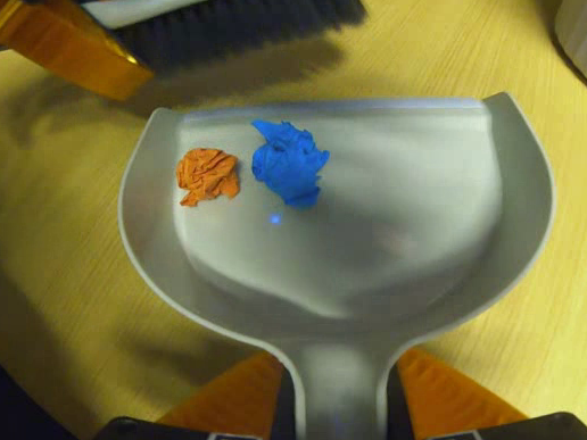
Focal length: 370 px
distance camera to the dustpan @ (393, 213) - 17.3 cm
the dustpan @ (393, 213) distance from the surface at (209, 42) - 13.1 cm
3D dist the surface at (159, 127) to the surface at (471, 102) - 17.3 cm
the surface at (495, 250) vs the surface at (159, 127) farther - the surface at (159, 127)
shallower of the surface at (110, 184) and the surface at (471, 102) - the surface at (471, 102)
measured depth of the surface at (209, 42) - 15.3 cm
